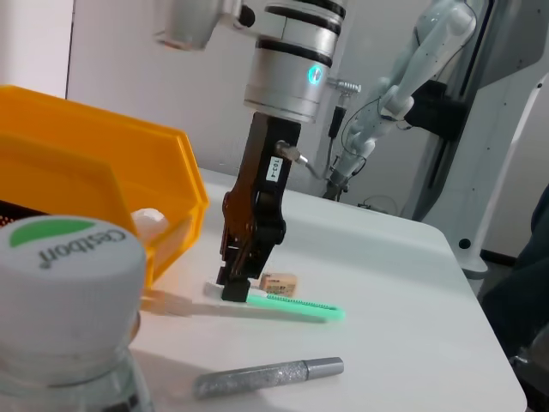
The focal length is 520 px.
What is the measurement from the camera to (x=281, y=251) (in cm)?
57.1

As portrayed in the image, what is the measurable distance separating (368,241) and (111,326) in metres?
0.569

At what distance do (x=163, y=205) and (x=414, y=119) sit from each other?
1.631 meters

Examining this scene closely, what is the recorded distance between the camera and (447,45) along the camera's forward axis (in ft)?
5.761

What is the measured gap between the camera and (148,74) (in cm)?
80.1

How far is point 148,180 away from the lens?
49.4 cm

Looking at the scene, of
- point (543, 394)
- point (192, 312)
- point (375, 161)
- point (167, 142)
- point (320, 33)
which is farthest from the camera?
point (375, 161)

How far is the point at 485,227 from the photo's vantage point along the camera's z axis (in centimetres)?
202.4

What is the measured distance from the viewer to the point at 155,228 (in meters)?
0.455

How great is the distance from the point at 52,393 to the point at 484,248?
10.170 ft

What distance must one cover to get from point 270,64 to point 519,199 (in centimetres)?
280.7

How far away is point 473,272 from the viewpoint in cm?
202.8

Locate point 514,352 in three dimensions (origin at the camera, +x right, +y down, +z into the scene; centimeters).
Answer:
(67.6, 39.8, 145.3)

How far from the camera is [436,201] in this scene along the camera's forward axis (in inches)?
79.54

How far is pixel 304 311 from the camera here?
0.443 metres

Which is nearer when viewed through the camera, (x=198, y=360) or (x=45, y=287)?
(x=45, y=287)

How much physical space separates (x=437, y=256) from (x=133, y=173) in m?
0.391

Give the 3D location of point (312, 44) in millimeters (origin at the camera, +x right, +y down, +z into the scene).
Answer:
(29, -109, 349)

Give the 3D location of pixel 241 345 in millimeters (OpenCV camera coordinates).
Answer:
(-20, 104, 394)

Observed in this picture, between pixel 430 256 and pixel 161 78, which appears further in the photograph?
pixel 161 78

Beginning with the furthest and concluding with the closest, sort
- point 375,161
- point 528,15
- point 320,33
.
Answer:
point 375,161 > point 528,15 > point 320,33

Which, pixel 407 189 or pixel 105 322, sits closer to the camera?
pixel 105 322

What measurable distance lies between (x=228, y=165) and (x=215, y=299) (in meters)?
0.422
